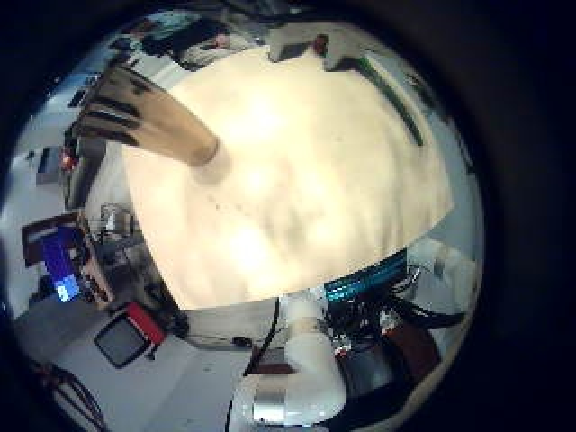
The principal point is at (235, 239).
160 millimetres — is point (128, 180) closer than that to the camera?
nope
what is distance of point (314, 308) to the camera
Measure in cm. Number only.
27.1
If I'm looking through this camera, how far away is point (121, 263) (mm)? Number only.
1459
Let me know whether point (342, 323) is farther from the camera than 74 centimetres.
nope
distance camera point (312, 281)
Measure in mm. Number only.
298
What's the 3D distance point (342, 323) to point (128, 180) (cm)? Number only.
92.5
